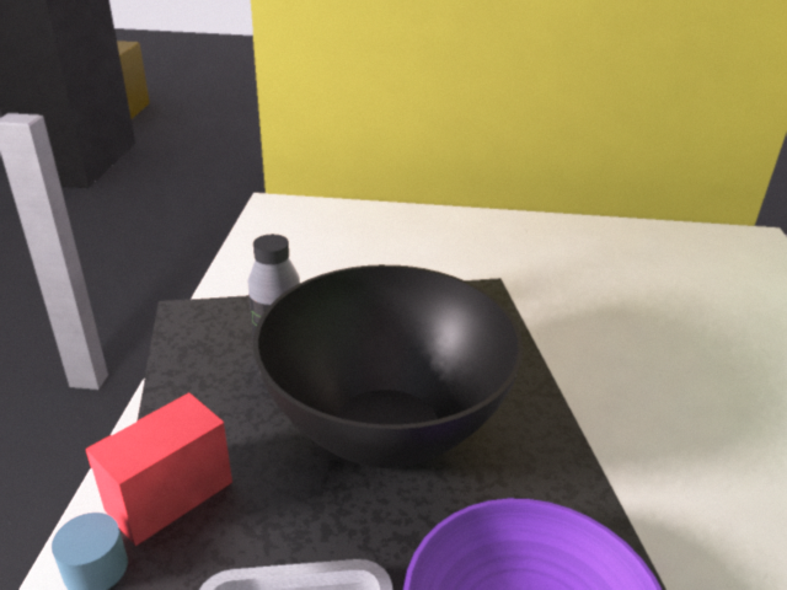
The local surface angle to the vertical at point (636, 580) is 36°.
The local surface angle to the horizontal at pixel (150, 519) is 90°.
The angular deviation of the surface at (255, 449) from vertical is 90°.
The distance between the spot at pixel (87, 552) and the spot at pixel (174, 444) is 8.2 cm.
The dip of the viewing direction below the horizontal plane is 34°.
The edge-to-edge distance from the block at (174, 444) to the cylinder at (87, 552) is 0.7 cm.
